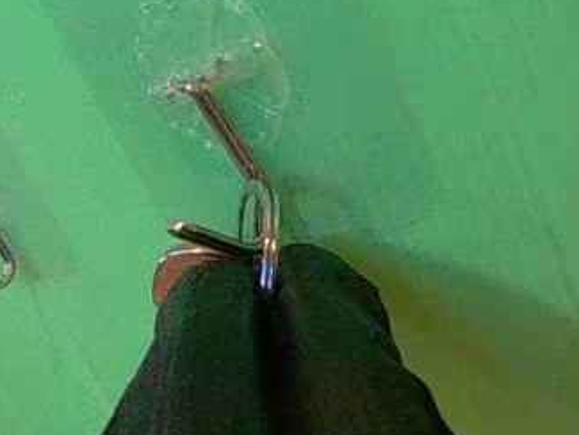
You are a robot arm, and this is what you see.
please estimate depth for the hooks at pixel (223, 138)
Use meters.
0.099 meters.

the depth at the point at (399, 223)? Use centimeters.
9.4 centimeters.

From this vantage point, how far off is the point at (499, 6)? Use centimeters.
7.2 centimeters.

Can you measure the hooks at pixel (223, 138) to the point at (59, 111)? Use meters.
0.035 meters.

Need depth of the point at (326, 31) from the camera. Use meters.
0.083 meters.

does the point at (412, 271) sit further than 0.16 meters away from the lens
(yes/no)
No.

